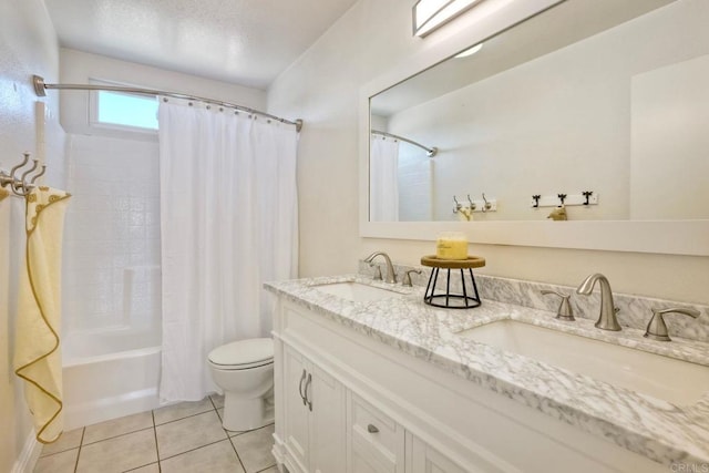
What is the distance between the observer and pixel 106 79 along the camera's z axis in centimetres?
246

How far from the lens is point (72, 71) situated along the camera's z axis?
2.37m

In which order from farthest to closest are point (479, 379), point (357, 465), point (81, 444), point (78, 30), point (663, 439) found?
point (78, 30) > point (81, 444) > point (357, 465) > point (479, 379) > point (663, 439)

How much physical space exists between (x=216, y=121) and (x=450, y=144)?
1625mm

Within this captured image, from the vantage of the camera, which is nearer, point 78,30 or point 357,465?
point 357,465

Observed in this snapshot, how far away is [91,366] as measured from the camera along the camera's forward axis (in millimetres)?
1866

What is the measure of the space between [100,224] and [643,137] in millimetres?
3142

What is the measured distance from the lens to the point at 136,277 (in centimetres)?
254

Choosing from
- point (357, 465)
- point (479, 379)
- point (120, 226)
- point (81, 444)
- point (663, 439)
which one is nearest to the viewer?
point (663, 439)

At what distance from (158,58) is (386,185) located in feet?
7.04

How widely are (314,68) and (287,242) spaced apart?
49.8 inches

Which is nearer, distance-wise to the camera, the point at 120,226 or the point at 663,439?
the point at 663,439

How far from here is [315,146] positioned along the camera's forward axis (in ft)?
7.52

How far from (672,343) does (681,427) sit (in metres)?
0.43

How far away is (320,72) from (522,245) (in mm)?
1793

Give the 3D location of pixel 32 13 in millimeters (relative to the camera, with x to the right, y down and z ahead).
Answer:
(-1657, -1146, 1649)

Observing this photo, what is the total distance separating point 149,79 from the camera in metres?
2.61

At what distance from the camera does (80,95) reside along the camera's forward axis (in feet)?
7.87

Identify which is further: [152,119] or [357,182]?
[152,119]

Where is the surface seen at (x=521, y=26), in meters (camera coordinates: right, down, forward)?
(0.57, -0.72, 1.10)

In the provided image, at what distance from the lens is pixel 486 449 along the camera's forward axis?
0.63 metres

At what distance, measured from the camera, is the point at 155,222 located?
2.62 m

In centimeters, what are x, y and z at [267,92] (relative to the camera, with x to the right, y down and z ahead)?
(-83, -138, 306)
